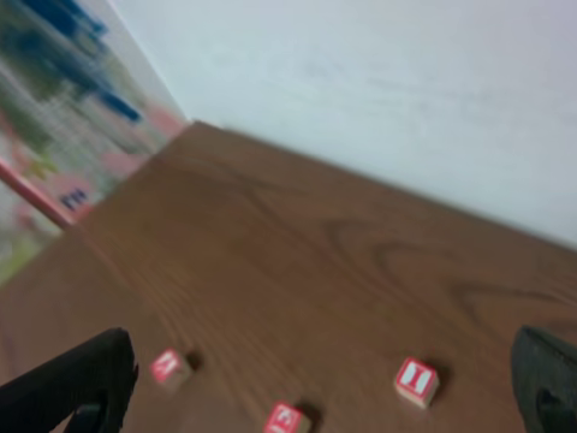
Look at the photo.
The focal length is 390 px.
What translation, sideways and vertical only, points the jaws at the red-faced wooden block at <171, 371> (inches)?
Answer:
Left 6.7 inches, down 11.1 inches.
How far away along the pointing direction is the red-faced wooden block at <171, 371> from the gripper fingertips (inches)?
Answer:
Around 10.4 inches.
